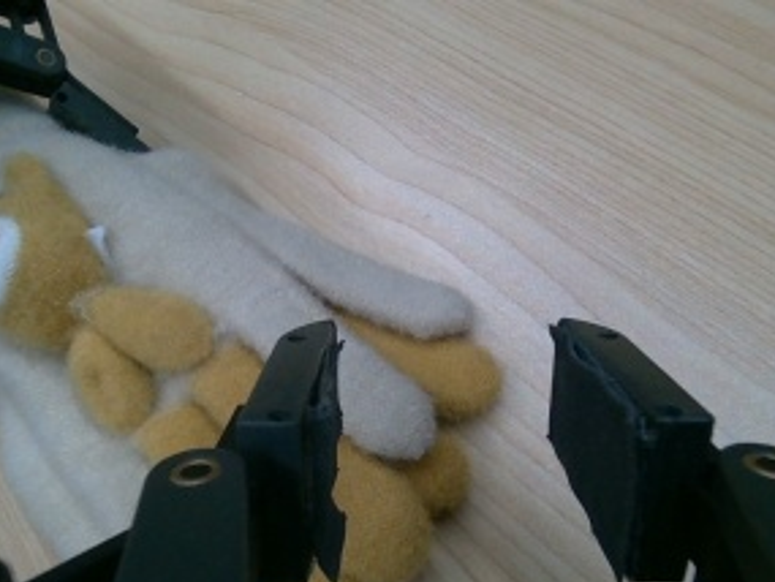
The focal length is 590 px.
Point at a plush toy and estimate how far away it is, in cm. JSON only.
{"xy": [123, 284], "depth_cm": 15.4}
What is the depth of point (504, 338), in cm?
16.2
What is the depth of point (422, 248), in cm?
17.8
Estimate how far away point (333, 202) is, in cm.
19.0
